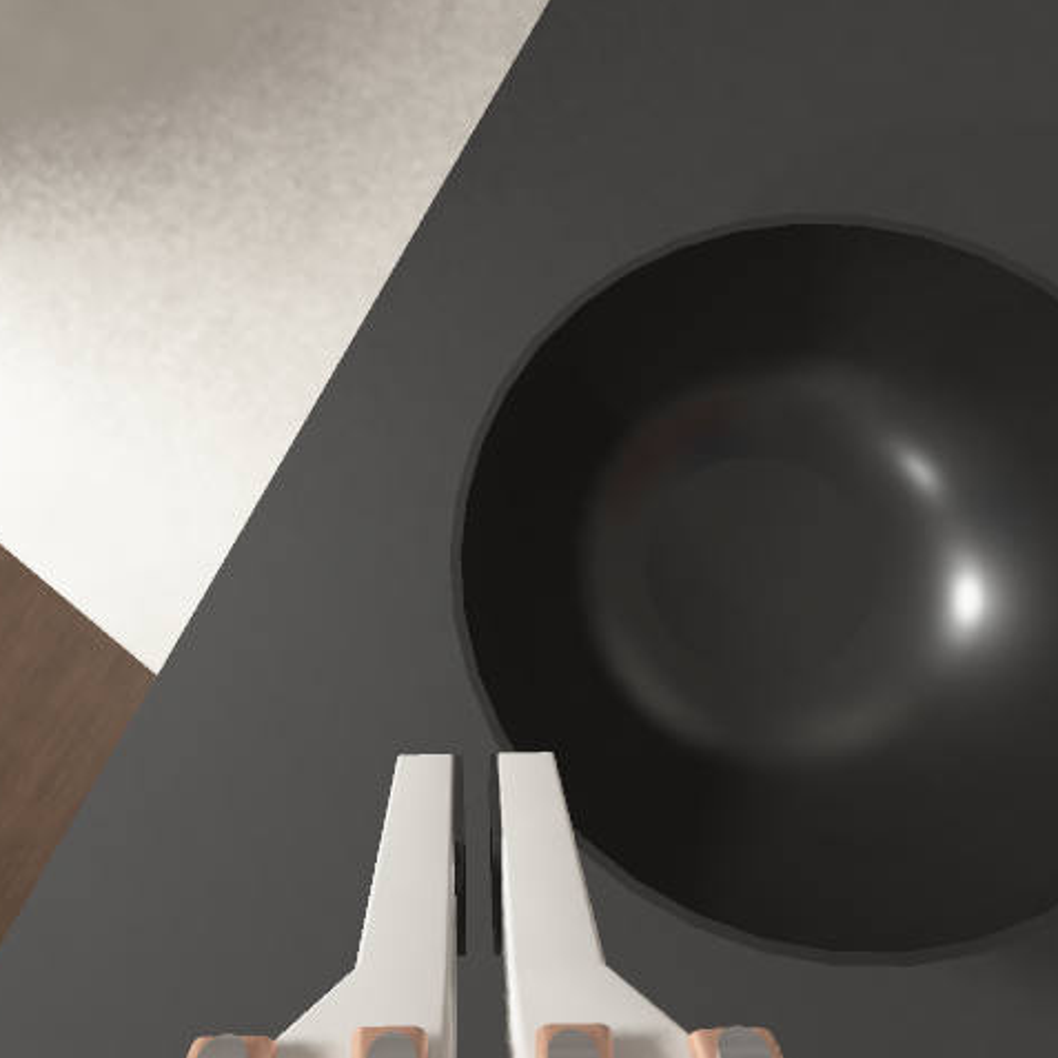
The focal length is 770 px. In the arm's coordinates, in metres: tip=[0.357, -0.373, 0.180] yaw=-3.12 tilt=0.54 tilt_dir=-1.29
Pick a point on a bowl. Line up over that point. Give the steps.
Bowl: pixel (797, 584)
Spot straight below the gripper: (537, 692)
Gap right in the image ≈ 0.086 m
Gap up in the image ≈ 0.030 m
Image right, in the arm's axes = (cos(yaw), sin(yaw)) = (cos(-3.12), sin(-3.12)) = (-1.000, -0.022)
Image up, in the arm's axes = (-sin(yaw), cos(yaw)) = (0.022, -1.000)
Move = gap right * image right + gap up * image up = 0.086 * (-1.000, -0.022) + 0.030 * (0.022, -1.000) = (-0.085, -0.032) m
Goal = tip + move = (0.357, -0.373) + (-0.085, -0.032) = (0.272, -0.405) m
Distance to move = sqrt((-0.085)^2 + (-0.032)^2) = 0.091 m
Lined up already (within 0.02 m)? 0.091 >= 0.02, so no
